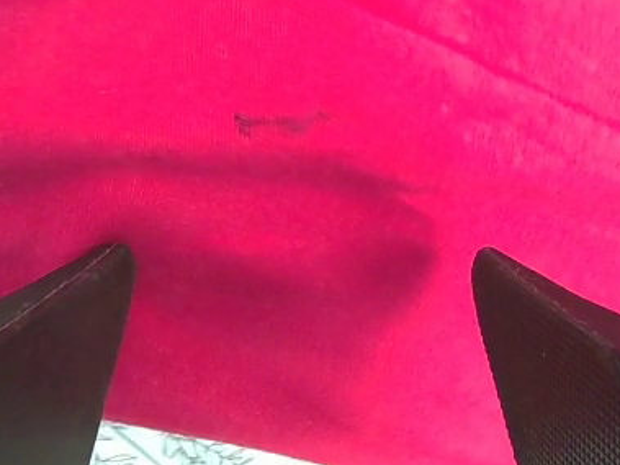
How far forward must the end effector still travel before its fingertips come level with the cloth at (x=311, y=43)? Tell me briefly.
33 mm forward.
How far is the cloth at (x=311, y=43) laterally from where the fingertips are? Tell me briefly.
Roughly 3 mm to the right.
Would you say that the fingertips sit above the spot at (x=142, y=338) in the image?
Yes.
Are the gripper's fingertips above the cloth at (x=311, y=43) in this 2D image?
No.
